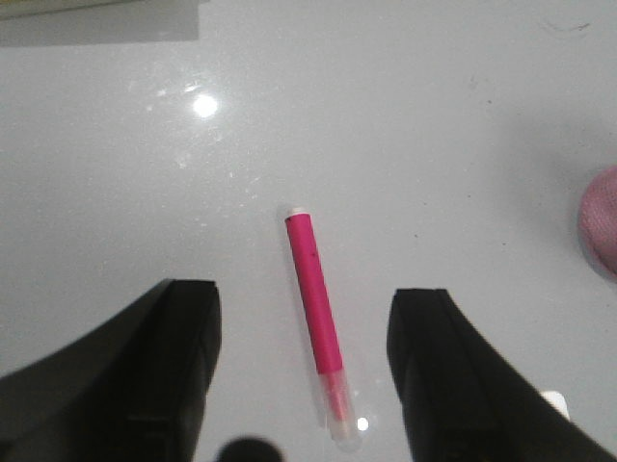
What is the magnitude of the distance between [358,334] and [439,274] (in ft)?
0.204

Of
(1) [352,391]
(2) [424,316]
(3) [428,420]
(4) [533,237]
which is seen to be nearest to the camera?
(3) [428,420]

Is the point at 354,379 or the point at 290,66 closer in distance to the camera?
the point at 354,379

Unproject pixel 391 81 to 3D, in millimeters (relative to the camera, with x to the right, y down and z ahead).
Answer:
(56, -87, 322)

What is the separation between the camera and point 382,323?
0.938 ft

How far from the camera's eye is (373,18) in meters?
0.333

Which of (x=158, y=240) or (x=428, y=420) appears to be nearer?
(x=428, y=420)

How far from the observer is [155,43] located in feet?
1.075

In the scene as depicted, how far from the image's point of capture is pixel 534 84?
32.3 centimetres

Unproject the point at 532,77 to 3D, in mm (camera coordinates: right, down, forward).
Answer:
(152, -90, 324)

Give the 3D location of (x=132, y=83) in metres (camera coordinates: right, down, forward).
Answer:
(-0.119, -0.085, 0.321)

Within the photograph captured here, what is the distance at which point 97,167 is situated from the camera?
1.005 ft

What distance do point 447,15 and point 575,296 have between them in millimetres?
205

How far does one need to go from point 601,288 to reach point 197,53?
0.989 ft

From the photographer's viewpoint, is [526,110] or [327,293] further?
[526,110]

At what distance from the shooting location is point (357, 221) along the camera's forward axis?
30.0 centimetres

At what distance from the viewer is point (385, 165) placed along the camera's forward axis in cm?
30.8

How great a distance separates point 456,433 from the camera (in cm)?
7.2

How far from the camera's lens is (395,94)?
0.320m

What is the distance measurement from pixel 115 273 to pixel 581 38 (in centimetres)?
34.9

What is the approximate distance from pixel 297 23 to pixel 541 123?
0.586 feet

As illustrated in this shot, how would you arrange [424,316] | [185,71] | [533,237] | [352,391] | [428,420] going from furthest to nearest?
[185,71] → [533,237] → [352,391] → [424,316] → [428,420]

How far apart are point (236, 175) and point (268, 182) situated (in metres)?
0.021
